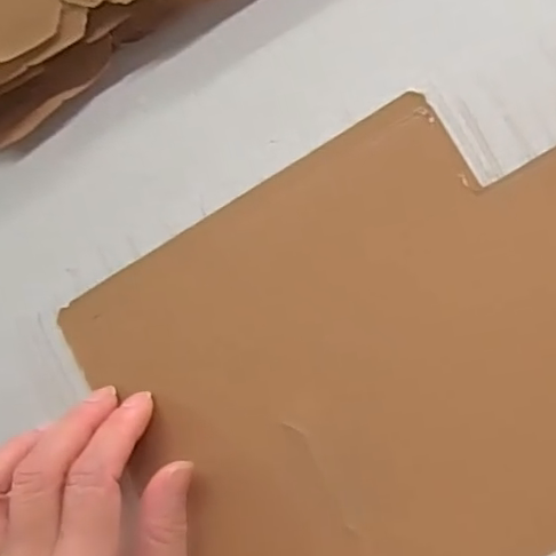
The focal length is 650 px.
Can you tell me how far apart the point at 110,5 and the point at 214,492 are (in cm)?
21.4

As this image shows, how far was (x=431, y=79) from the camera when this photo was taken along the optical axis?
0.289 meters

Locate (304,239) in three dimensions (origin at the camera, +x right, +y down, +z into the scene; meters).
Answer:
(0.012, -0.016, 0.291)

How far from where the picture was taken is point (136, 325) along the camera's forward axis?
0.300m

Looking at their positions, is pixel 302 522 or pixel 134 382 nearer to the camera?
pixel 302 522

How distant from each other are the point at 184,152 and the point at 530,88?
0.501 ft

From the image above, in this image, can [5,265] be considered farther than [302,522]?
Yes

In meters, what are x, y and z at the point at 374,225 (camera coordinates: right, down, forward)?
(0.043, -0.021, 0.286)

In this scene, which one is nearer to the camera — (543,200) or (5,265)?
(543,200)

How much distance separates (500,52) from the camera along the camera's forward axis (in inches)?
11.24

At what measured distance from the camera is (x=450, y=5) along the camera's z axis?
292mm

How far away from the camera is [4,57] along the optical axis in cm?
29.6

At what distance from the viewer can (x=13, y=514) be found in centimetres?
24.3

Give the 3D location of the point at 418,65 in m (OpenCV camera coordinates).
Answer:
(0.061, -0.090, 0.291)

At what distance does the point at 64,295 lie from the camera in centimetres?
30.7

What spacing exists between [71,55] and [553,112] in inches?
8.31

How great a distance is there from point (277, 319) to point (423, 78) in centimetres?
12.2

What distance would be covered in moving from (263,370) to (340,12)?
0.162 metres

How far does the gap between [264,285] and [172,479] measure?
0.094m

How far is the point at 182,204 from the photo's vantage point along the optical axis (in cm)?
30.2

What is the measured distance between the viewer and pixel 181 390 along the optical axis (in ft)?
0.957
